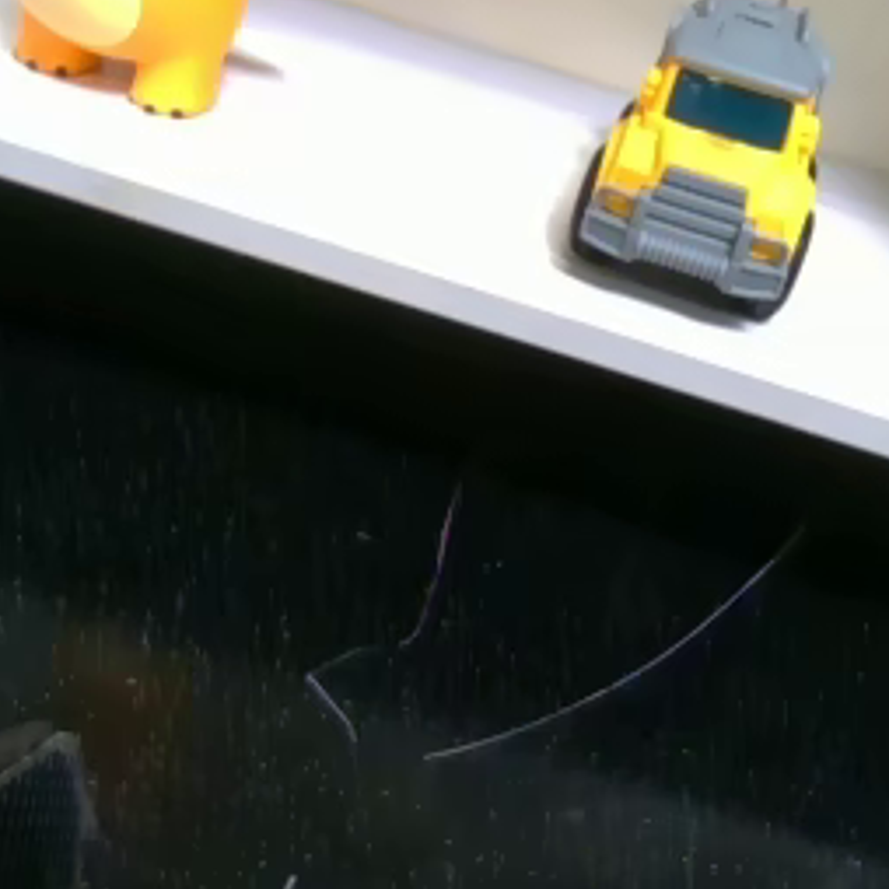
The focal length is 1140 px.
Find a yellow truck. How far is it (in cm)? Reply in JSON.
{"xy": [708, 152], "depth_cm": 29.3}
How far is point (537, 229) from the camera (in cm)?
33.7
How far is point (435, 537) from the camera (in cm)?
35.8
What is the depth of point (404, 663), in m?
0.312
